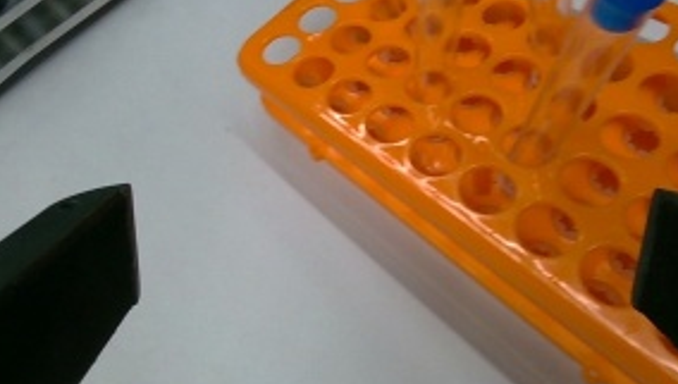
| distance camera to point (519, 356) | 191 millimeters |
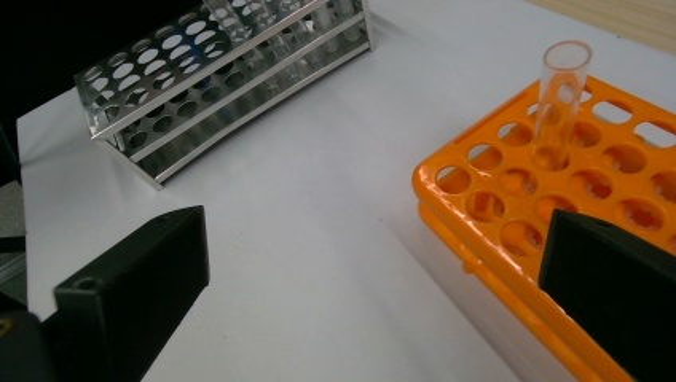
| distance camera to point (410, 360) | 187 millimeters |
